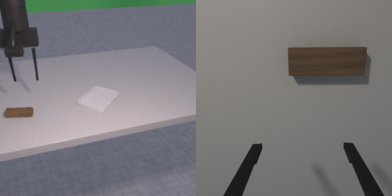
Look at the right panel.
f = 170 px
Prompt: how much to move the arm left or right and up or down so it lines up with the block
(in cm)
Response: 2.8 right, then 6.1 up

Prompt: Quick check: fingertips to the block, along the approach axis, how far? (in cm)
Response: 7.4

